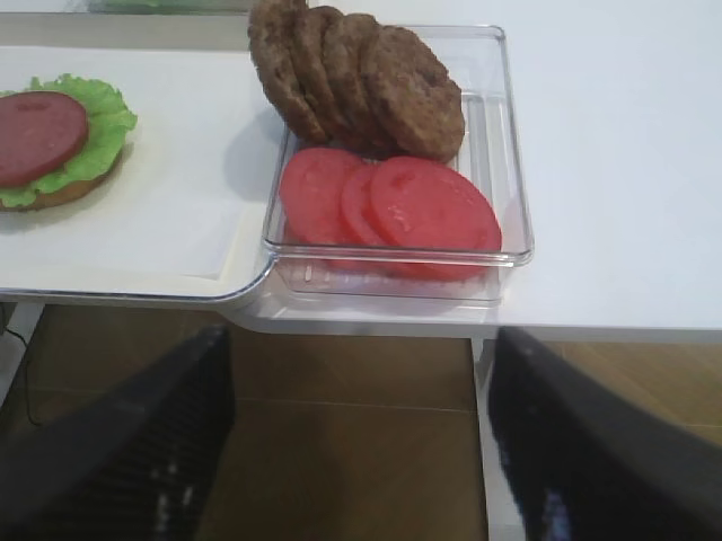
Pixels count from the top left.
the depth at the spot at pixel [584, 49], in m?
about 0.437 meters

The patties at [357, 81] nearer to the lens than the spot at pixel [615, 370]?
yes

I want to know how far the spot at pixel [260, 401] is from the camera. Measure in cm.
about 114.5 centimeters

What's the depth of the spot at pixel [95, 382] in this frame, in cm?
about 116.2 centimeters

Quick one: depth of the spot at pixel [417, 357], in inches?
about 46.7 inches

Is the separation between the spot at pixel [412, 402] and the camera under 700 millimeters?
no

